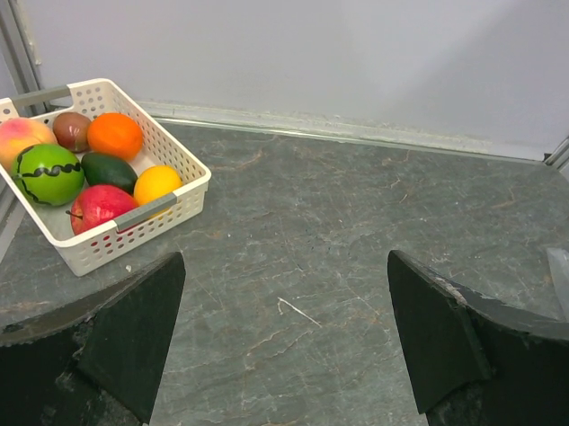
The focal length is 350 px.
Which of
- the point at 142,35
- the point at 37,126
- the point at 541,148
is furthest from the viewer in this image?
the point at 541,148

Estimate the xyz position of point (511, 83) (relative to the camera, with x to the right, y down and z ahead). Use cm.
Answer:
(48.8, -27.9, 73.8)

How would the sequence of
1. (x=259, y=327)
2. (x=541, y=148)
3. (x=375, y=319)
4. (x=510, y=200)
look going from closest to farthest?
(x=259, y=327), (x=375, y=319), (x=510, y=200), (x=541, y=148)

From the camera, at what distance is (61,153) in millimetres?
474

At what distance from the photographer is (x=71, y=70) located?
631mm

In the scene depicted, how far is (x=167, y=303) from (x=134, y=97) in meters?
0.660

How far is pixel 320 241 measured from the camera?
55.4cm

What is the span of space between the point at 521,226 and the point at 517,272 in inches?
5.32

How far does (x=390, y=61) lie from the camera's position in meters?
0.676

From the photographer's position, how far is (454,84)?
0.729 m

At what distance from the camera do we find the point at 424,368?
0.354 feet

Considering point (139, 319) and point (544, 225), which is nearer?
point (139, 319)

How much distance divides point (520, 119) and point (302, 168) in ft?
1.849

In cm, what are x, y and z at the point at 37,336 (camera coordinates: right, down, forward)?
(-4.8, 2.4, 6.8)

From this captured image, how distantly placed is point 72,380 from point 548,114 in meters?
1.033

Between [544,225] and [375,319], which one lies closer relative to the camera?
[375,319]

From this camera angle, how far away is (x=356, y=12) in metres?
0.602

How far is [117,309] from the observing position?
3.61 inches

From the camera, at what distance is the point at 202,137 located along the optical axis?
666mm

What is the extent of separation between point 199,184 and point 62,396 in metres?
0.417

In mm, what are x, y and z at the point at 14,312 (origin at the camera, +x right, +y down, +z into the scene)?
(-306, 113, 397)

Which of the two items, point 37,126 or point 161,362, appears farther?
point 37,126

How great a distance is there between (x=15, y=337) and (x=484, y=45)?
0.824m
